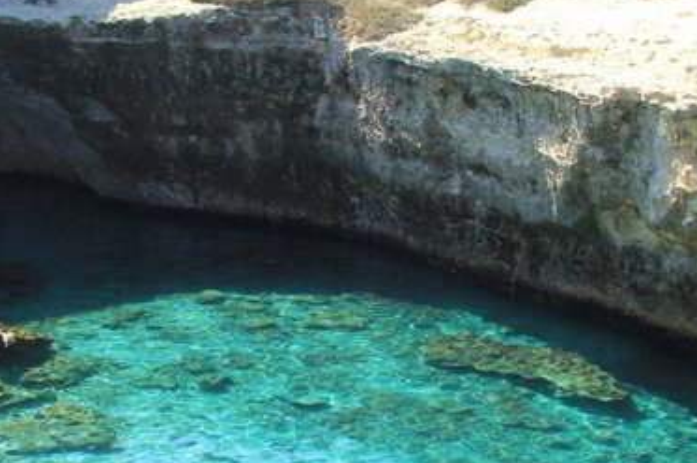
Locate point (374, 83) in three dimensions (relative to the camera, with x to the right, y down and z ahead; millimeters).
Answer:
(383, -2211, 17373)

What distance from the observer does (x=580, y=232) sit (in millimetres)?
14997

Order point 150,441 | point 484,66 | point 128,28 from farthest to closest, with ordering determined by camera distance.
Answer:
point 128,28 → point 484,66 → point 150,441

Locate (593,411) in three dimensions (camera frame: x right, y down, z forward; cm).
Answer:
(259, 191, 1263)

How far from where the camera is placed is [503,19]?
681 inches

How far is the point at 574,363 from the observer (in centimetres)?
1371

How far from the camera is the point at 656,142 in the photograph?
43.6 feet

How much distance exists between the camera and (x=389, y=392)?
42.9 feet

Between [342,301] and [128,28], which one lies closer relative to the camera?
[342,301]

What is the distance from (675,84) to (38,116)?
446 inches

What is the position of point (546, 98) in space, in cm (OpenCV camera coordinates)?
(248, -168, 1479)

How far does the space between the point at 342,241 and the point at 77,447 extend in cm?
751

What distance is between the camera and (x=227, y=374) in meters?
13.5

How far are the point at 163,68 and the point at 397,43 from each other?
4.05m

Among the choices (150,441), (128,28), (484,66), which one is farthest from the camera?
(128,28)

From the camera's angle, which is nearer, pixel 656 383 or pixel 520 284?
pixel 656 383

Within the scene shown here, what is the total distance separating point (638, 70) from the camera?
1412 centimetres

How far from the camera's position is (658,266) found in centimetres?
1426

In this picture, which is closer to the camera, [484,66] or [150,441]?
[150,441]

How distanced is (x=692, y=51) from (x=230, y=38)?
24.7 ft

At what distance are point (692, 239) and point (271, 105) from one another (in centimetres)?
762

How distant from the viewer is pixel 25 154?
2145 centimetres

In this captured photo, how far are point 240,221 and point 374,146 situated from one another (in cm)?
302
